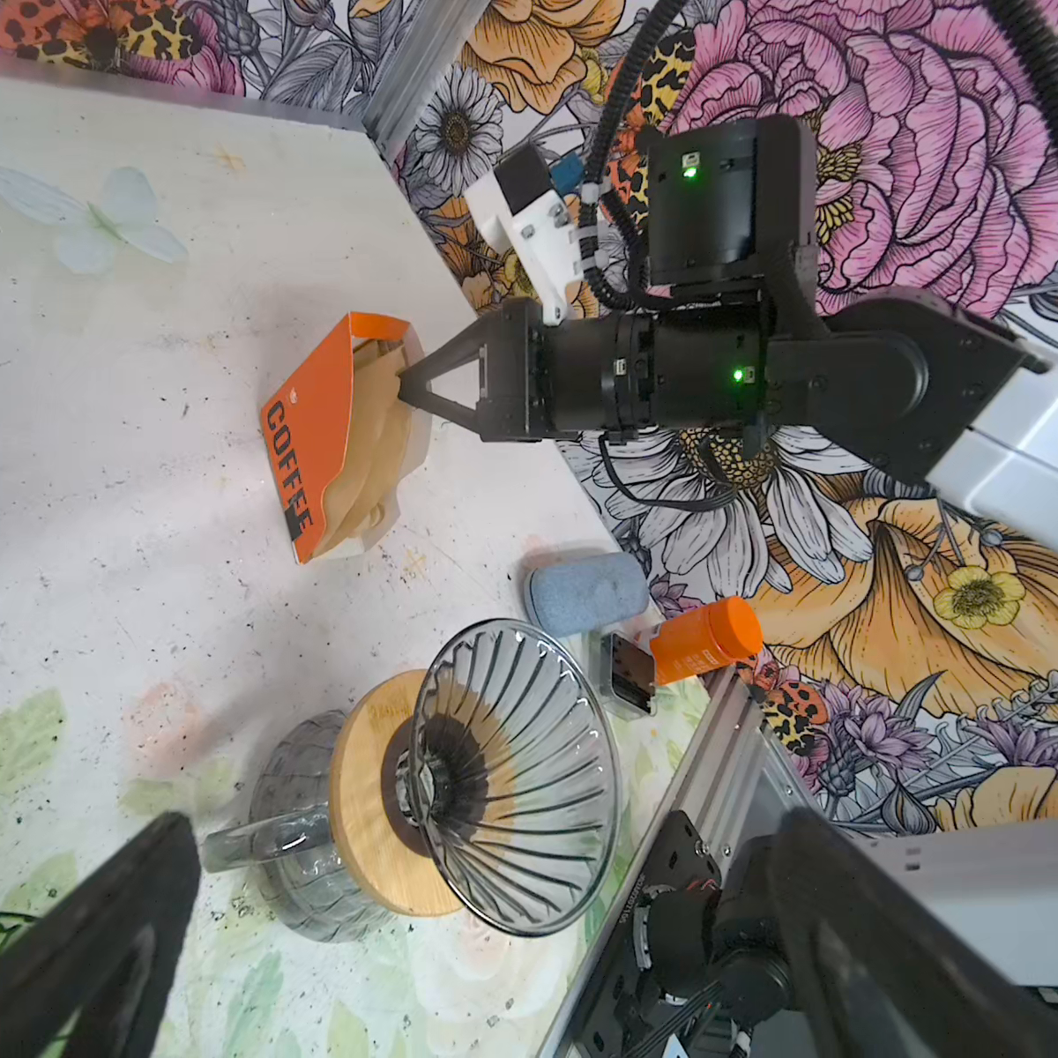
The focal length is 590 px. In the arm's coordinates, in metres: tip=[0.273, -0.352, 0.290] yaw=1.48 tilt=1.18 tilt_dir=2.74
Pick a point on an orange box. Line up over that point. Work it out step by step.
Orange box: pixel (307, 432)
Going straight down, the gripper lands at: (119, 923)
Gap right in the picture ≈ 0.020 m
Gap up in the picture ≈ 0.249 m
Picture right, in the arm's axes = (cos(yaw), sin(yaw)) = (cos(1.48), sin(1.48)) = (0.091, 0.996)
Picture up, in the arm's axes = (-sin(yaw), cos(yaw)) = (-0.996, 0.091)
Move = gap right · picture right + gap up · picture up = 0.020 · (0.091, 0.996) + 0.249 · (-0.996, 0.091) = (-0.246, 0.043) m
Goal = tip + move = (0.273, -0.352) + (-0.246, 0.043) = (0.027, -0.309) m
Distance to move = √((-0.246)² + 0.043²) = 0.250 m
Lined up before moving (within 0.02 m)? 0.250 ≥ 0.02, so no
